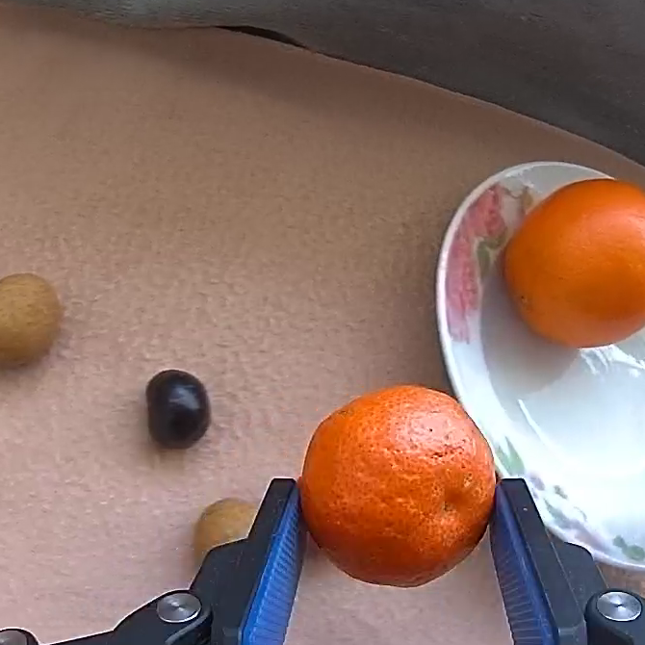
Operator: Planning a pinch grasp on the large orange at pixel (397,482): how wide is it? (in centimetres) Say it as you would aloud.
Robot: four centimetres
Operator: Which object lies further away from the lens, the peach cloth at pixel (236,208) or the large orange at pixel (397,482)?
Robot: the peach cloth
